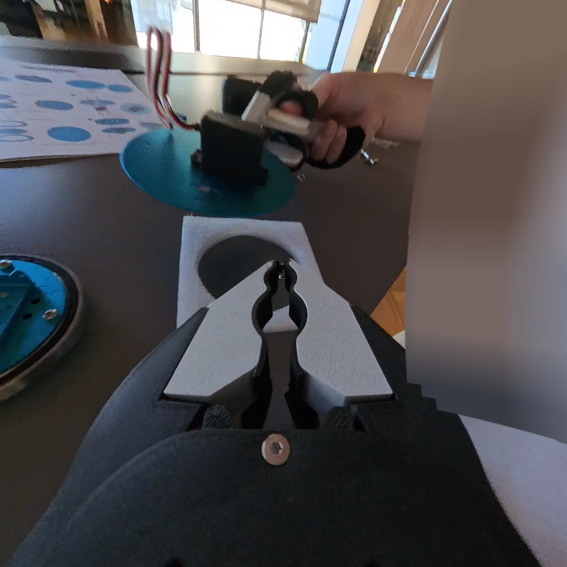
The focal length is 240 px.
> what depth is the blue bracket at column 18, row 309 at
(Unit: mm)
The blue bracket at column 18, row 309 sits about 130 mm away.
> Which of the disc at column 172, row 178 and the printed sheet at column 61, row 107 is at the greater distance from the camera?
It's the printed sheet.
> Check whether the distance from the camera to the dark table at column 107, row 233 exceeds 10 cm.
yep
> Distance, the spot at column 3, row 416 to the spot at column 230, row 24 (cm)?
I'd say 500.9 cm.
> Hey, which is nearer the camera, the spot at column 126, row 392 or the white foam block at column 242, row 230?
Looks like the spot at column 126, row 392.
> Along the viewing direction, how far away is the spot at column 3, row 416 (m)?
0.117 m, roughly.
